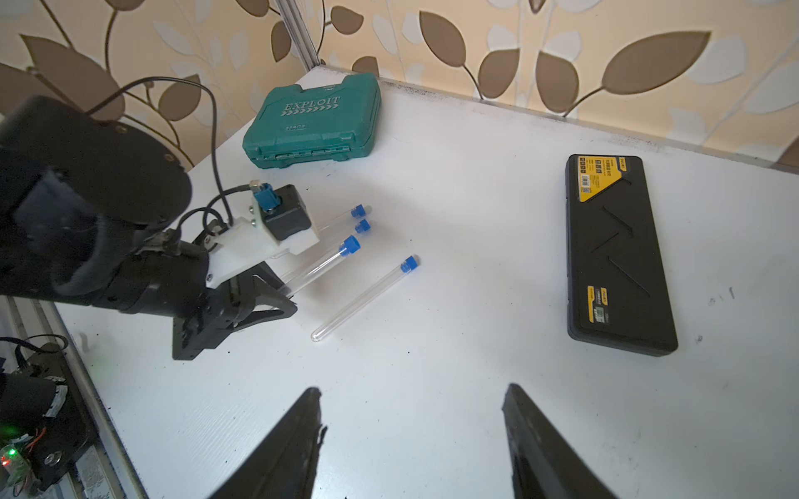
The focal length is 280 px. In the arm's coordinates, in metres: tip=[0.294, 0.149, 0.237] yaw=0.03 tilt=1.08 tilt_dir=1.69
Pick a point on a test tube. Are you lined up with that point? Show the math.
Test tube: at (400, 271)
Spot straight below the gripper: (447, 437)
Offset right in the image ≈ -0.051 m
Offset up in the image ≈ 0.182 m
Image right, in the arm's axes = (cos(yaw), sin(yaw)) = (cos(0.03), sin(0.03)) = (1.000, 0.030)
Image up, in the arm's axes = (-sin(yaw), cos(yaw)) = (-0.030, 1.000)
Move = offset right · image right + offset up · image up = -0.051 · (1.000, 0.030) + 0.182 · (-0.030, 1.000) = (-0.056, 0.180) m
Goal = tip + move = (0.294, 0.149) + (-0.056, 0.180) = (0.238, 0.329) m
Distance to move = √((-0.056)² + 0.180²) = 0.189 m
Lined up (within 0.02 m)? 0.189 ≥ 0.02, so no
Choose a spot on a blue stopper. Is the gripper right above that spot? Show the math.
Blue stopper: at (351, 245)
Spot straight below the gripper: (447, 437)
Offset right in the image ≈ -0.104 m
Offset up in the image ≈ 0.190 m
Image right, in the arm's axes = (cos(yaw), sin(yaw)) = (cos(0.03), sin(0.03)) = (1.000, 0.030)
Image up, in the arm's axes = (-sin(yaw), cos(yaw)) = (-0.030, 1.000)
Move = offset right · image right + offset up · image up = -0.104 · (1.000, 0.030) + 0.190 · (-0.030, 1.000) = (-0.110, 0.187) m
Goal = tip + move = (0.294, 0.149) + (-0.110, 0.187) = (0.184, 0.336) m
Distance to move = √((-0.110)² + 0.187²) = 0.217 m
Lined up (within 0.02 m)? 0.217 ≥ 0.02, so no
